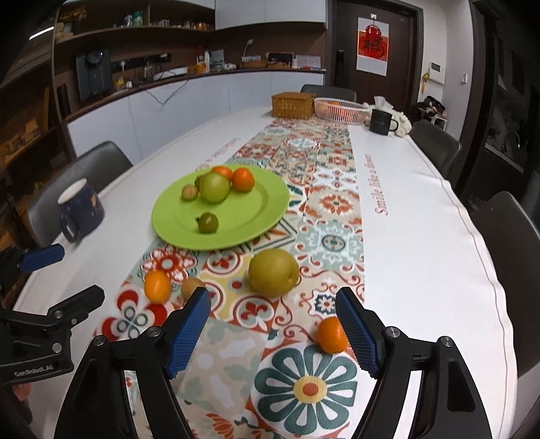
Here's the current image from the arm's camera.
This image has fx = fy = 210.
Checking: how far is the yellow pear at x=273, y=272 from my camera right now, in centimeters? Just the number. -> 18.6
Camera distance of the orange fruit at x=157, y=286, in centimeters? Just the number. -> 18.8
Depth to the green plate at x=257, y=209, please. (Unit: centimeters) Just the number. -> 30.7
